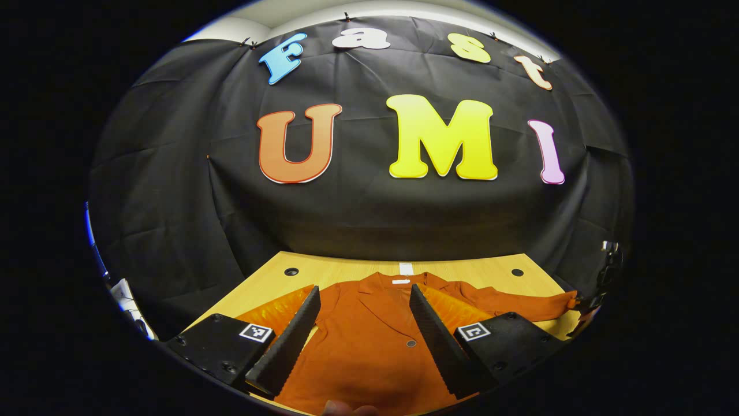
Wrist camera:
Operator: How far would I have to move to get from the wooden table at pixel (340, 270) to the white tag at pixel (406, 268) in a straight line?
Robot: A straight line from the wooden table at pixel (340, 270) to the white tag at pixel (406, 268) would be 24.4 centimeters long.
Operator: What depth does the camera see pixel (466, 106) at?
Robot: Pixel (466, 106) has a depth from the camera of 44.9 centimeters.
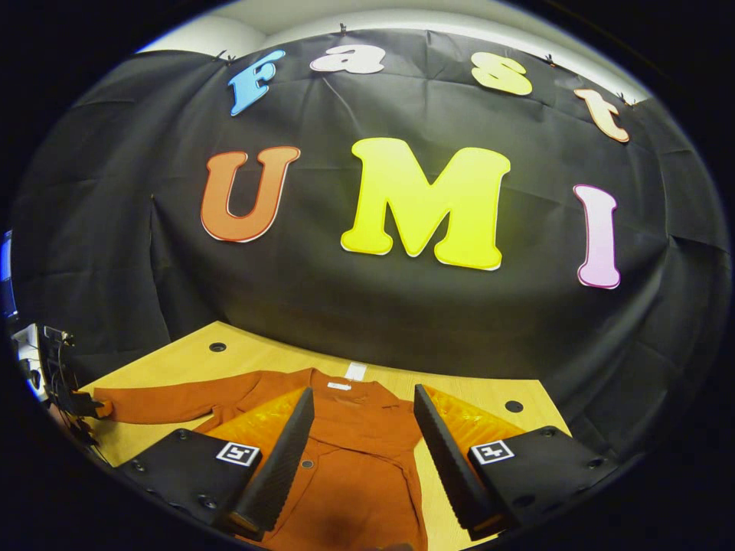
Operator: How far would I have to move to get from pixel (379, 161) to the garment at pixel (356, 451) in a straight line?
Robot: A straight line from pixel (379, 161) to the garment at pixel (356, 451) would be 65.5 centimeters long.
Operator: What depth does the camera see the garment at pixel (356, 451) at?
Robot: The garment at pixel (356, 451) has a depth from the camera of 32.1 centimeters.
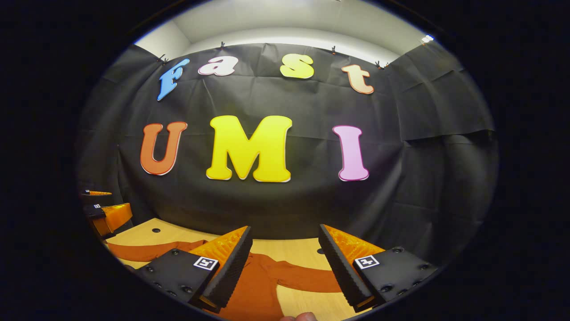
Operator: How far would I have to move to get from pixel (218, 143) to the tabletop at pixel (294, 247) in a straight line?
Robot: A straight line from pixel (218, 143) to the tabletop at pixel (294, 247) would be 61.7 centimeters long.
Operator: What depth does the camera see pixel (258, 126) at?
Robot: Pixel (258, 126) has a depth from the camera of 56.4 centimeters.
